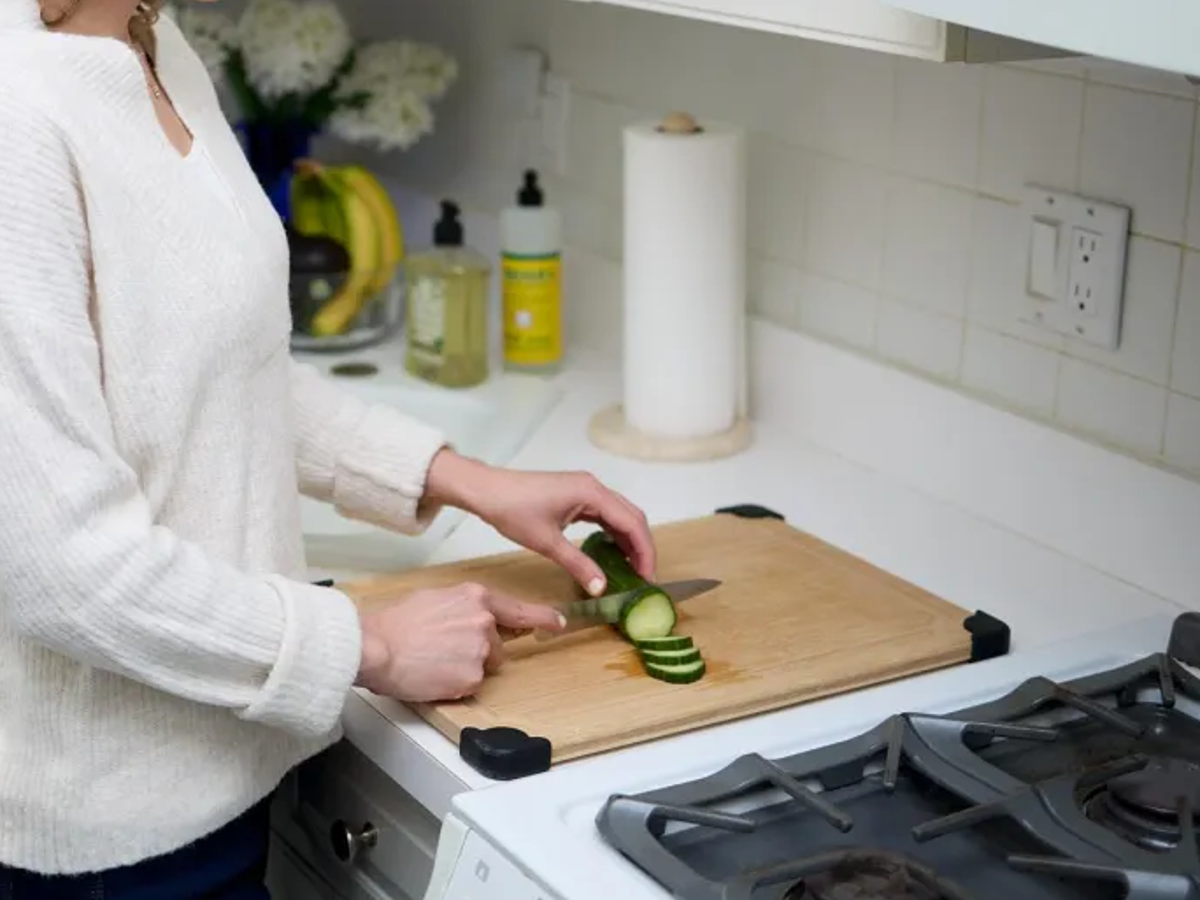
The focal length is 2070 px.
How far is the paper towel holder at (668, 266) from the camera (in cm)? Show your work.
Opposite edges: (670, 114), (668, 462)
Actual span ≈ 32.7 cm
Span in the image = √((670 − 668)² + (462 − 114)²) = 348 px
Depth = focal length × actual span / span in the image = 2070 × 32.7 / 348 = 194.5 cm
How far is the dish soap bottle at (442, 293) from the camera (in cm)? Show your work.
Opposite edges: (449, 199), (445, 387)
Actual span ≈ 19.8 cm
Span in the image = √((449 − 445)² + (387 − 199)²) = 188 px
Depth = focal length × actual span / span in the image = 2070 × 19.8 / 188 = 218.0 cm
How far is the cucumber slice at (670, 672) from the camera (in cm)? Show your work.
Opposite edges: (645, 671), (706, 671)
Actual span ≈ 4.1 cm
Span in the image = 706 − 645 = 61 px
Depth = focal length × actual span / span in the image = 2070 × 4.1 / 61 = 139.1 cm
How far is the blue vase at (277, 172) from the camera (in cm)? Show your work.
Opposite edges: (285, 120), (285, 226)
Actual span ≈ 12.4 cm
Span in the image = 226 − 120 = 106 px
Depth = focal length × actual span / span in the image = 2070 × 12.4 / 106 = 242.2 cm
